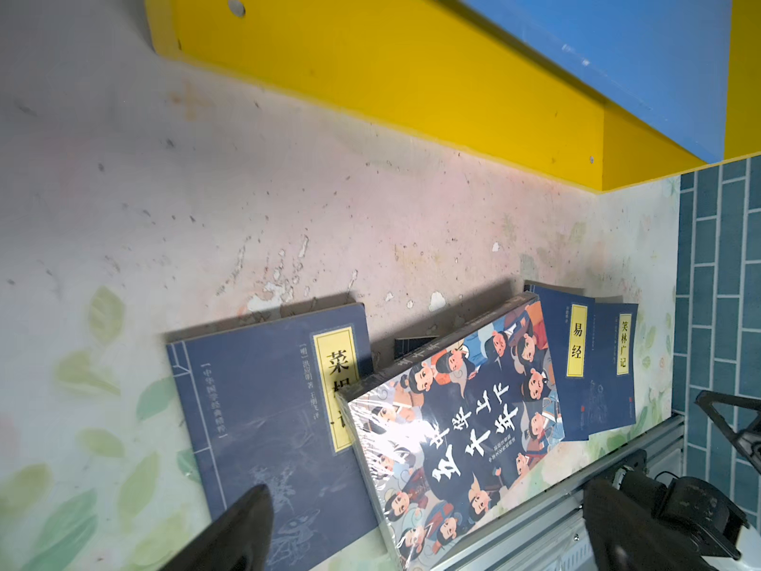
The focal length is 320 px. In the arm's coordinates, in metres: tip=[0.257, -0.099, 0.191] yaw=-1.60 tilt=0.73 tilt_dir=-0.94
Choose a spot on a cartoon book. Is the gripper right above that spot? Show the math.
Cartoon book: at (457, 423)
Going straight down, the gripper lands at: (286, 377)
Gap right in the picture ≈ 0.137 m
Gap up in the picture ≈ -0.053 m
Picture right, in the arm's axes = (cos(yaw), sin(yaw)) = (cos(-1.60), sin(-1.60)) = (-0.029, -1.000)
Picture up, in the arm's axes = (-sin(yaw), cos(yaw)) = (1.000, -0.029)
Move = gap right * picture right + gap up * picture up = 0.137 * (-0.029, -1.000) + (-0.053) * (1.000, -0.029) = (-0.057, -0.135) m
Goal = tip + move = (0.257, -0.099) + (-0.057, -0.135) = (0.200, -0.234) m
Length of the move = sqrt((-0.057)^2 + (-0.135)^2) = 0.147 m
Lined up (within 0.02 m)? 0.147 >= 0.02, so no
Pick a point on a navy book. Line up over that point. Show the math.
Navy book: at (590, 329)
Going straight down, the gripper lands at: (286, 377)
Gap right in the picture ≈ 0.397 m
Gap up in the picture ≈ 0.011 m
Picture right, in the arm's axes = (cos(yaw), sin(yaw)) = (cos(-1.60), sin(-1.60)) = (-0.029, -1.000)
Picture up, in the arm's axes = (-sin(yaw), cos(yaw)) = (1.000, -0.029)
Move = gap right * picture right + gap up * picture up = 0.397 * (-0.029, -1.000) + 0.011 * (1.000, -0.029) = (-0.001, -0.397) m
Goal = tip + move = (0.257, -0.099) + (-0.001, -0.397) = (0.256, -0.496) m
Length of the move = sqrt((-0.001)^2 + (-0.397)^2) = 0.397 m
Lined up already (within 0.02 m)? 0.397 >= 0.02, so no
